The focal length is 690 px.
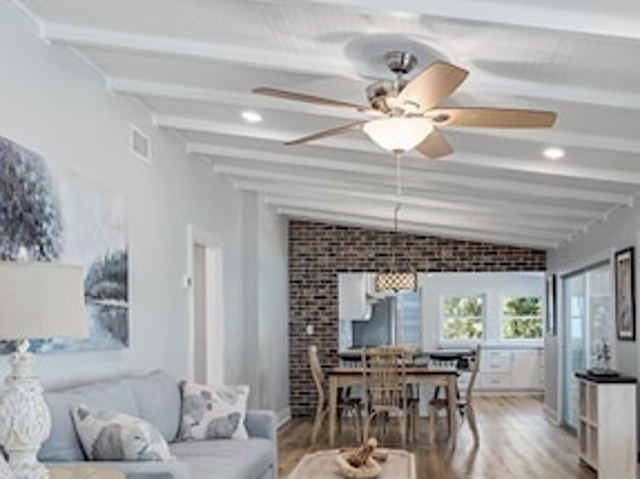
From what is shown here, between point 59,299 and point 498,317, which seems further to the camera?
point 498,317

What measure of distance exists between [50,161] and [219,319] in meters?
3.29

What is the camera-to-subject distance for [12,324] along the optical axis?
2.35 m

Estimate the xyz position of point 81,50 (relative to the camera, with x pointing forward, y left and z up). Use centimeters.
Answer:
(402, 125, 98)

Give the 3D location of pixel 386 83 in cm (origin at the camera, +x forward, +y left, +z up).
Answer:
(364, -36, 78)

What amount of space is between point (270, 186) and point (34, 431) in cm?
509

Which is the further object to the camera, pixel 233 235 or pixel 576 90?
pixel 233 235

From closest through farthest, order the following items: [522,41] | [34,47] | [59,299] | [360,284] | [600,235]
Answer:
1. [59,299]
2. [522,41]
3. [34,47]
4. [600,235]
5. [360,284]

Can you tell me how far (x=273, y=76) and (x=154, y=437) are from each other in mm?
2060

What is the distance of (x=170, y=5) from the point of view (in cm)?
319

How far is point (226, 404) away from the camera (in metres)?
4.44

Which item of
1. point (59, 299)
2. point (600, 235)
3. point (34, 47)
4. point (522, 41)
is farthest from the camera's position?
point (600, 235)

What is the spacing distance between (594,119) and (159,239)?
313cm

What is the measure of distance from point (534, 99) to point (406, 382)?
12.5ft

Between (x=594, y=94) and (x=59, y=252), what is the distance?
111 inches

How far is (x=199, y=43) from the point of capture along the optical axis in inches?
140

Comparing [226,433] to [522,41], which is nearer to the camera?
[522,41]

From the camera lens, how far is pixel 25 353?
2.60m

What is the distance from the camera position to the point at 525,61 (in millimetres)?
3204

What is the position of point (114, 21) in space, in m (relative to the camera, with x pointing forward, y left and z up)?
(3.47, 0.92, 0.98)

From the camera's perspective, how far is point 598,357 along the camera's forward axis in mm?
6745

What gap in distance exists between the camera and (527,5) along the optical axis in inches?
105

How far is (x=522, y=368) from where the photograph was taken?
36.3 ft
